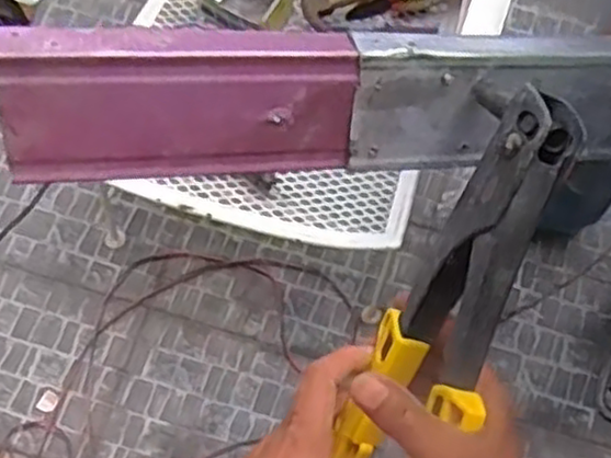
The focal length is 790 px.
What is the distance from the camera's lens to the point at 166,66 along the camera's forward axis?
408mm

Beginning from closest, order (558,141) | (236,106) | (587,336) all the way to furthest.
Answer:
(558,141), (236,106), (587,336)

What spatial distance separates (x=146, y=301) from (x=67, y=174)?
1.12m

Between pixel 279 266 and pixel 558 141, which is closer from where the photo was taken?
pixel 558 141

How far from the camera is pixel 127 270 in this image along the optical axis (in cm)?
154.2

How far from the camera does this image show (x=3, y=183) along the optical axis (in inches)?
64.29

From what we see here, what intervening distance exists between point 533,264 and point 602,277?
0.14 metres

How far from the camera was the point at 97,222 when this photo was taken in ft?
5.22

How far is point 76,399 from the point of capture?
1.48 meters

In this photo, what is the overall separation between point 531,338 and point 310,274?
1.463 ft

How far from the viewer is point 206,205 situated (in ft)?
3.88

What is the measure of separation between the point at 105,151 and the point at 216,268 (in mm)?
1120

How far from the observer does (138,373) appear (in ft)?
4.87

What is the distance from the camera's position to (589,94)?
0.46 metres

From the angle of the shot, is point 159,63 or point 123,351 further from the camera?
point 123,351

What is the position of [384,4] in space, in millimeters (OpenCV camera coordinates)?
(127, -357, 1264)

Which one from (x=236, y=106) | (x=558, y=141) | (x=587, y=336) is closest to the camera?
(x=558, y=141)

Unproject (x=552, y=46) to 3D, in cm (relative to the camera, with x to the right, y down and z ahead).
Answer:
(14.2, -10.5, 44.9)

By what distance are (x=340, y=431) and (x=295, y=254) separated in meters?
1.09

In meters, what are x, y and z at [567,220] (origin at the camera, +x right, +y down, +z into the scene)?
(0.466, -0.015, 1.372)

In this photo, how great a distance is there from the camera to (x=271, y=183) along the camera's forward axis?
1193 millimetres

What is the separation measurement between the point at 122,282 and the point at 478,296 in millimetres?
1235
